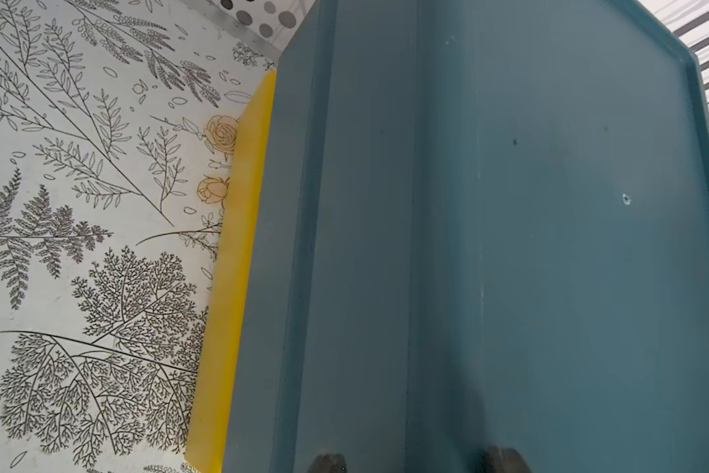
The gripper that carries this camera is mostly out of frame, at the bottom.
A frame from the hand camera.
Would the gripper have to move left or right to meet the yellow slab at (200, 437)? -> Hmm, left.
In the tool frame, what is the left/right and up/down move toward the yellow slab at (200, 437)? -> Go 10.5 cm to the left and 10.7 cm down.
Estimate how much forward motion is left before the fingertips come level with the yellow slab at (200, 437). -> 9.1 cm.
